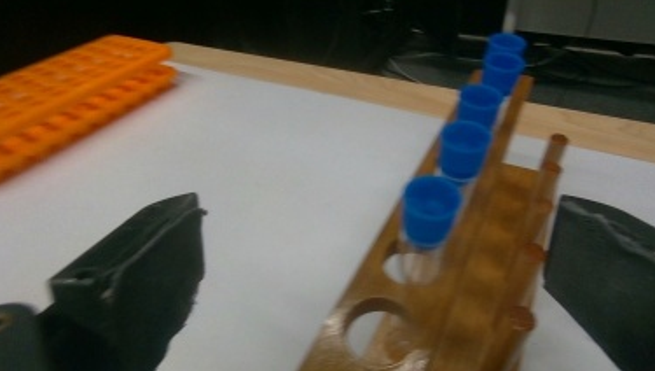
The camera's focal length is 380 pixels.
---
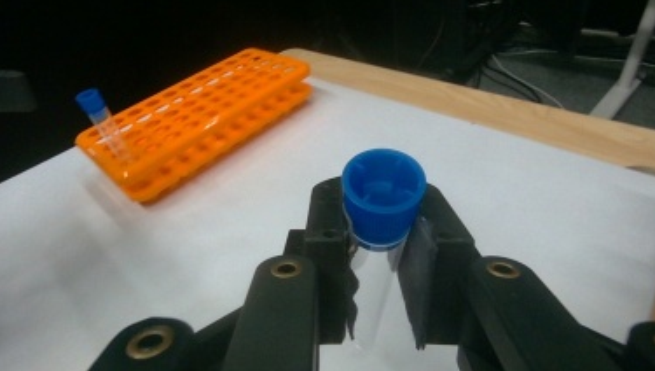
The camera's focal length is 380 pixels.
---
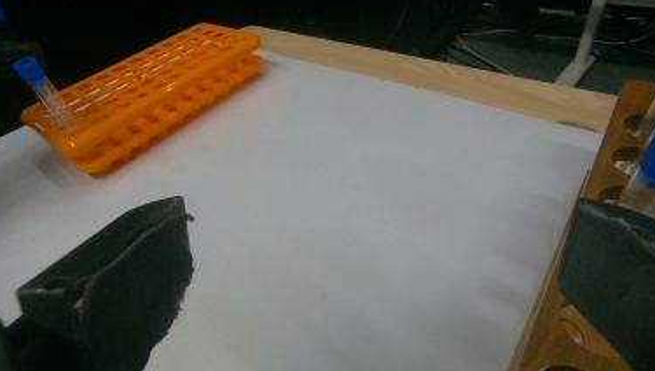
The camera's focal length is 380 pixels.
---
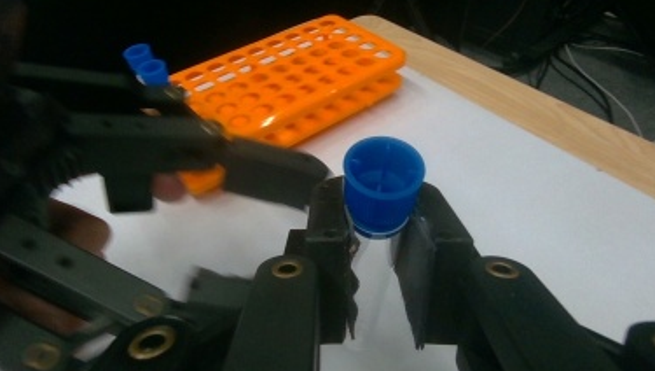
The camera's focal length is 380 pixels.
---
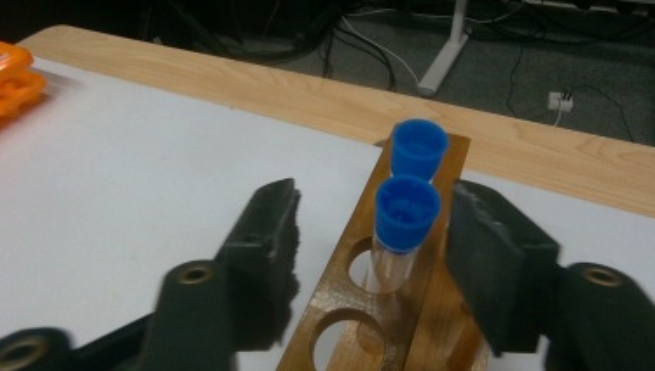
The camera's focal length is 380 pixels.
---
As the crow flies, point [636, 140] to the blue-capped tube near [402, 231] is 141 cm.
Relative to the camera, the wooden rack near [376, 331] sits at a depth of 12 cm.
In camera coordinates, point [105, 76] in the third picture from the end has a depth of 44 cm.
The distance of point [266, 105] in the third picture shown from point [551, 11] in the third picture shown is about 203 cm.
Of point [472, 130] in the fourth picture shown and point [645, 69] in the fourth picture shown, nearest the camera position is point [472, 130] in the fourth picture shown.
